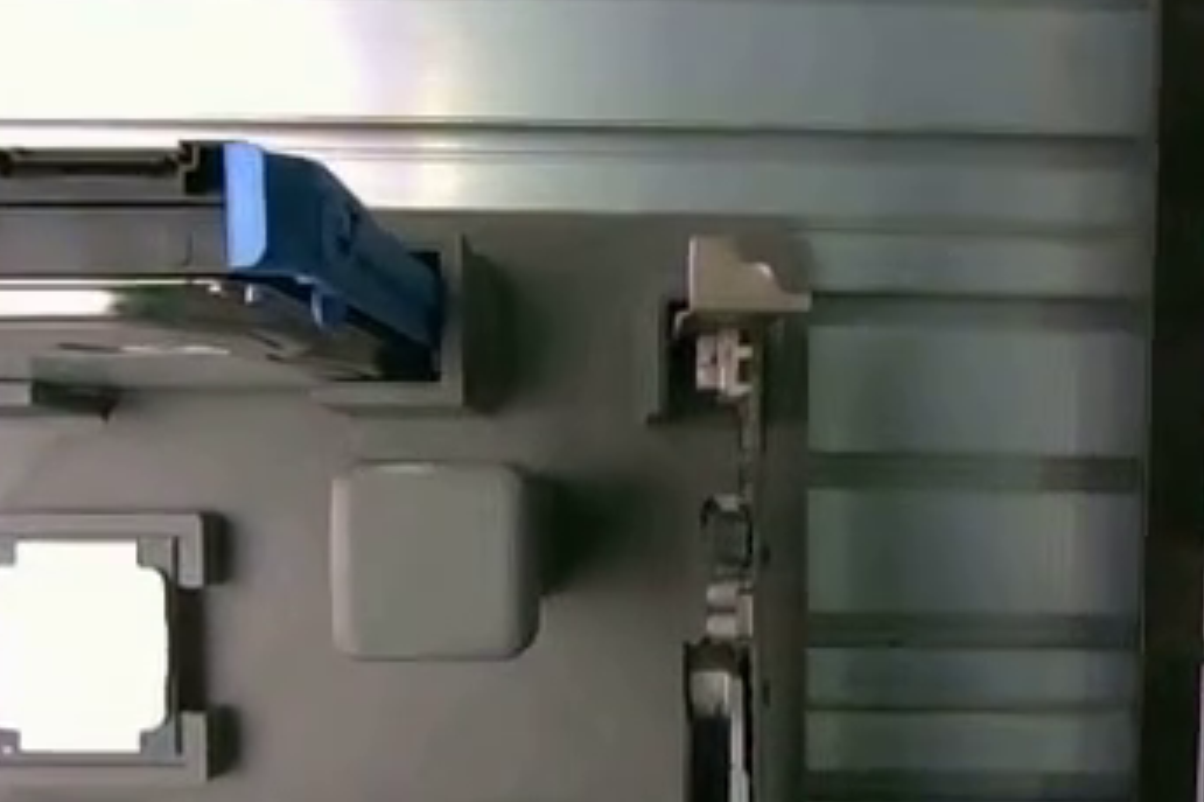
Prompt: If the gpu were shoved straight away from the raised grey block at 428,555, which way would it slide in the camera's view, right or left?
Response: right

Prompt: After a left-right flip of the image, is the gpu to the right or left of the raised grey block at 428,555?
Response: left

